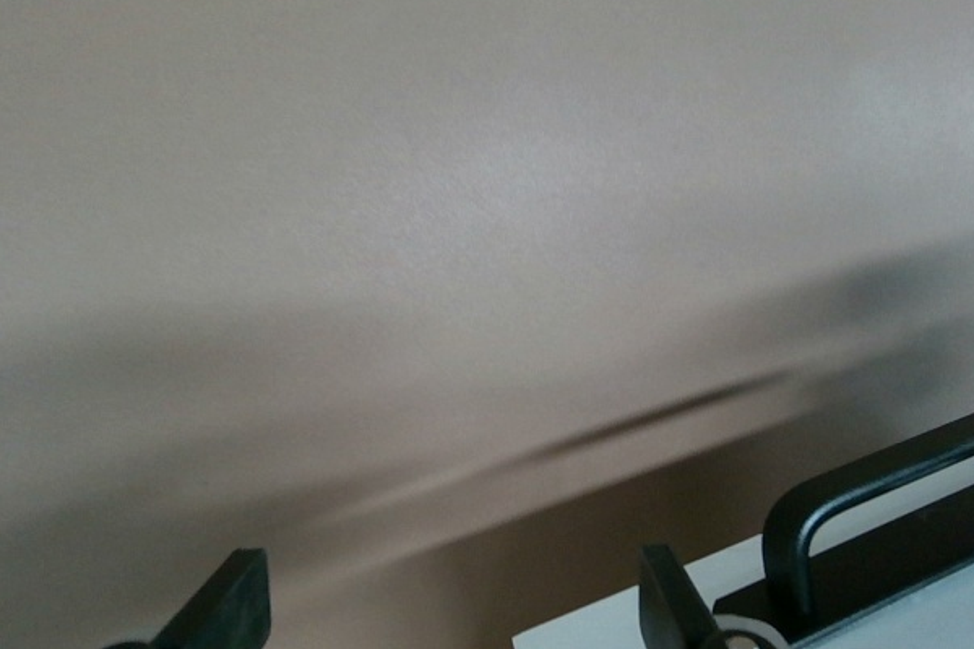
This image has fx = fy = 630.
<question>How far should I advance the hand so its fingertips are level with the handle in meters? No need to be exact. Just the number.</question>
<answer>0.04</answer>
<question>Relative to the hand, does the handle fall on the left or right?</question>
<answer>right</answer>
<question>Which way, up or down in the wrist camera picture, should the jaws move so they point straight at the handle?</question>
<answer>up</answer>
